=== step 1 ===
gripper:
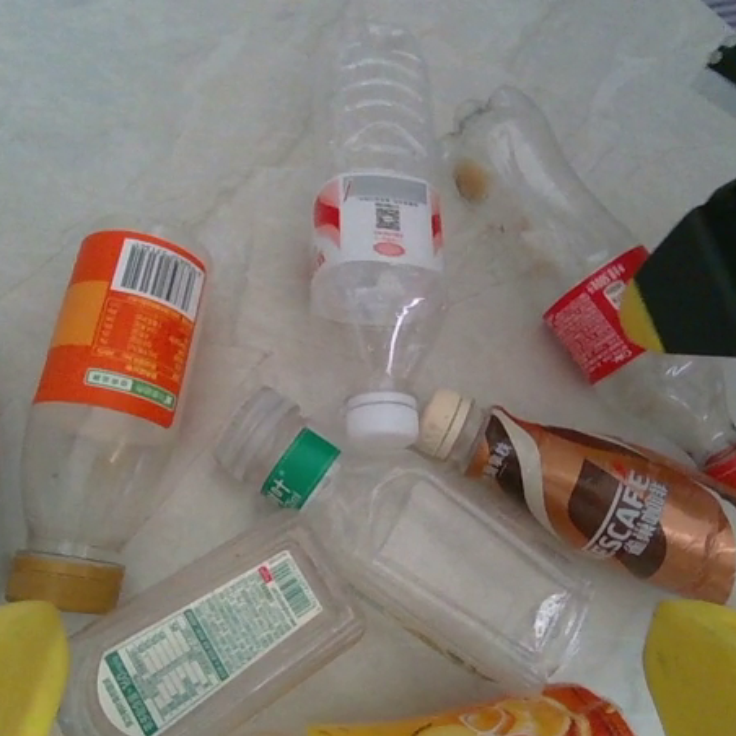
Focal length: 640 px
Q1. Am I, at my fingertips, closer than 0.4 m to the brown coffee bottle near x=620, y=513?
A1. Yes

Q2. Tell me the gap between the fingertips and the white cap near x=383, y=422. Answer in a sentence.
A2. The distance separating the white cap near x=383, y=422 from the fingertips is 0.184 m.

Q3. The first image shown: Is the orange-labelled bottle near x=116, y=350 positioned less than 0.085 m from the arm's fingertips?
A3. No

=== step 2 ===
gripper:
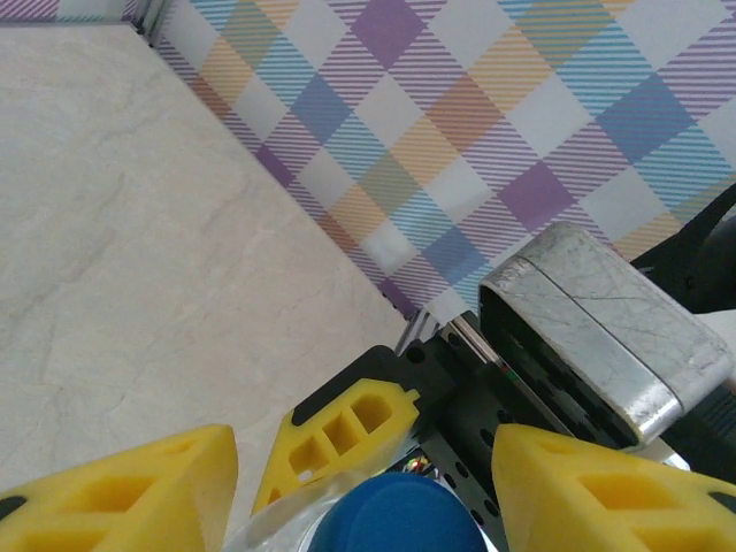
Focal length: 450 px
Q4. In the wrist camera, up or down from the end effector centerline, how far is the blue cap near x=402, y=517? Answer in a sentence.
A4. For the arm to point straight at the blue cap near x=402, y=517, its up/down shift in the gripper's own frame is 0.005 m down.

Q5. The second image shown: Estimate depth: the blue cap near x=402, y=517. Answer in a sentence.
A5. Seen from the camera, the blue cap near x=402, y=517 lies at a depth of 0.084 m.

